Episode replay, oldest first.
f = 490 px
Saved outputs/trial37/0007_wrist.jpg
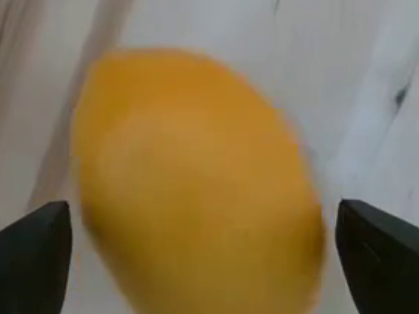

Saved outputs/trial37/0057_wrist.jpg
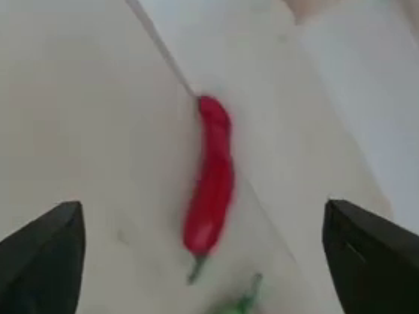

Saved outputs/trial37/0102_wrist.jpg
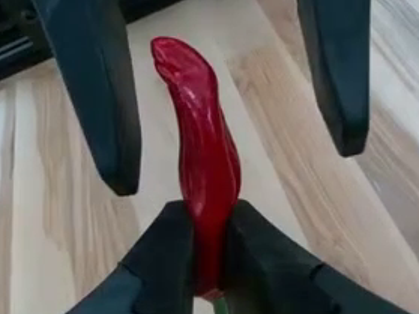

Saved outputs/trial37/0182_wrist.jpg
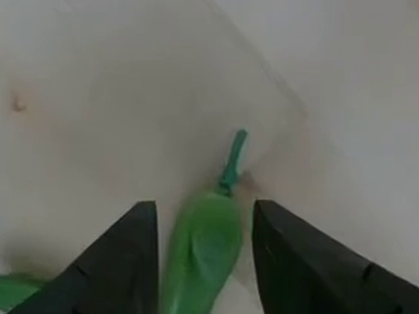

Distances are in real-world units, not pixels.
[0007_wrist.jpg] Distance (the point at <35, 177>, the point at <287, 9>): 3.8 inches
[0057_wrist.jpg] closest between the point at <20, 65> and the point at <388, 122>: the point at <20, 65>
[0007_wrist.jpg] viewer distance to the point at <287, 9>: 6.2 inches
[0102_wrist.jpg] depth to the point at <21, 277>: 11.8 inches
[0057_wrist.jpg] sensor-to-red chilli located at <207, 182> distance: 6.7 inches
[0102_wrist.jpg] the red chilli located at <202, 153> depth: 3.7 inches
